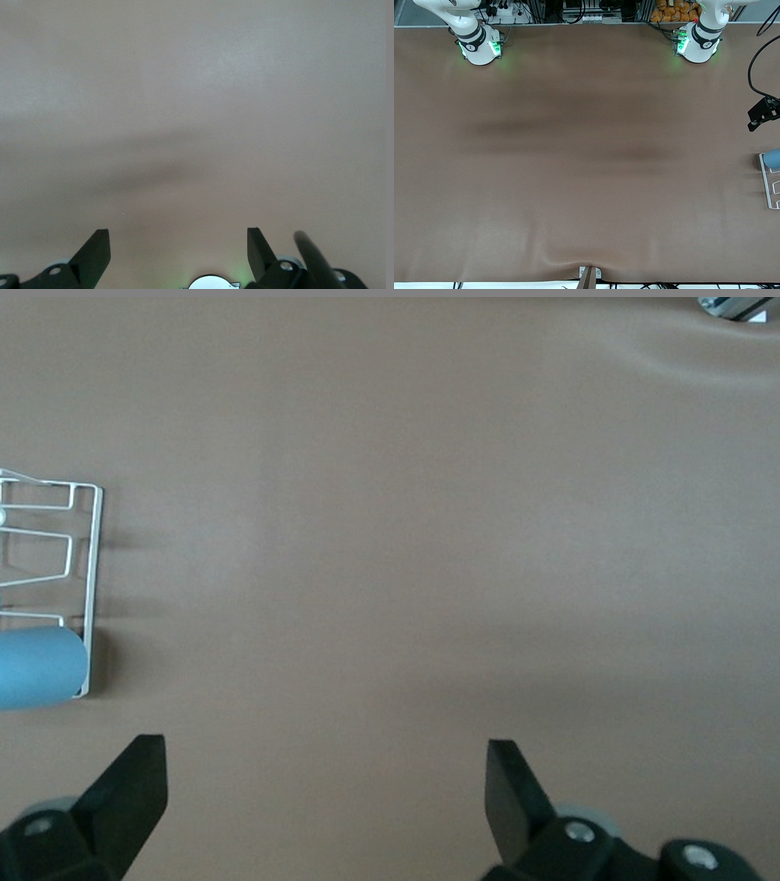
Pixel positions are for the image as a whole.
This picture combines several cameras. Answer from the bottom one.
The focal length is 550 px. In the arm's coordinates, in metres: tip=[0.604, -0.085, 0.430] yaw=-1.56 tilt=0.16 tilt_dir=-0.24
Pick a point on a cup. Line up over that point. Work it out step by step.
Cup: pixel (12, 668)
Spot straight below the gripper: (338, 648)
Gap right in the image ~ -0.265 m
Gap up in the image ~ 0.000 m
Image right, in the arm's axes = (cos(yaw), sin(yaw)) = (cos(-1.56), sin(-1.56)) = (0.011, -1.000)
Image up, in the arm's axes = (-sin(yaw), cos(yaw)) = (1.000, 0.011)
Move = gap right * image right + gap up * image up = -0.265 * (0.011, -1.000) + 0.000 * (1.000, 0.011) = (-0.003, 0.265) m
Goal = tip + move = (0.604, -0.085) + (-0.003, 0.265) = (0.601, 0.180) m
Length of the move = sqrt((-0.003)**2 + 0.265**2) = 0.265 m
Lined up to begin with (within 0.02 m)? 0.265 >= 0.02, so no
